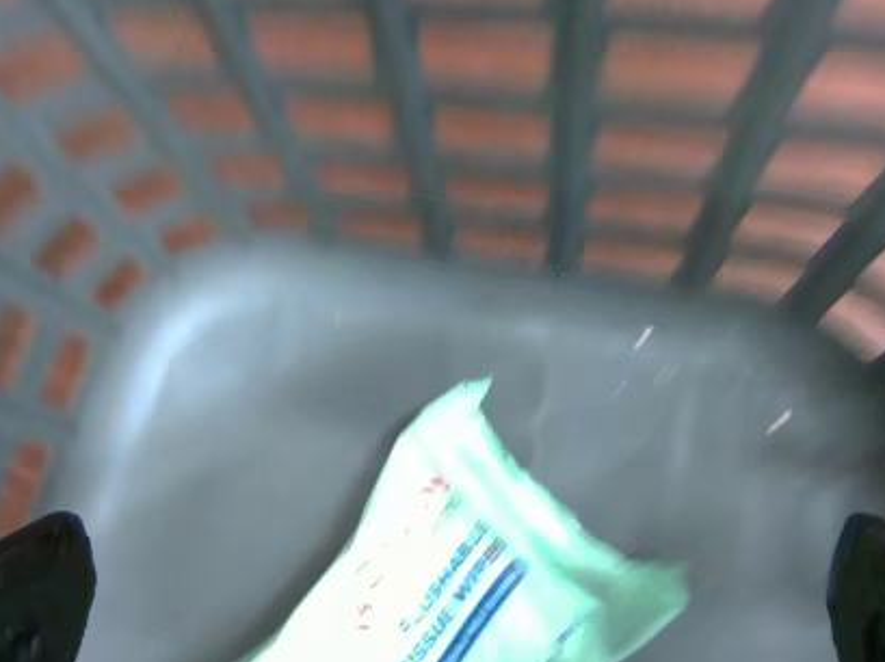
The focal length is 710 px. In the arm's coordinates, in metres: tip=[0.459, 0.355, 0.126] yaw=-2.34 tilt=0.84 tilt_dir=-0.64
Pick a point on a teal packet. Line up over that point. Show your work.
Teal packet: at (472, 596)
Where the gripper would land: (497, 569)
Error right in the image ≈ -0.006 m
Error up in the image ≈ -0.006 m
Image right, in the arm's axes = (cos(yaw), sin(yaw)) = (cos(-2.34), sin(-2.34)) = (-0.696, -0.718)
Image up, in the arm's axes = (-sin(yaw), cos(yaw)) = (0.718, -0.696)
Move = error right × image right + error up × image up = -0.006 × (-0.696, -0.718) + (-0.006) × (0.718, -0.696) = (0.000, 0.008) m
Target = tip + move = (0.459, 0.355) + (0.000, 0.008) = (0.459, 0.363) m
Length of the move = √(0.000² + 0.008²) = 0.008 m
Lined up before moving (within 0.02 m)? 0.008 < 0.02, so yes
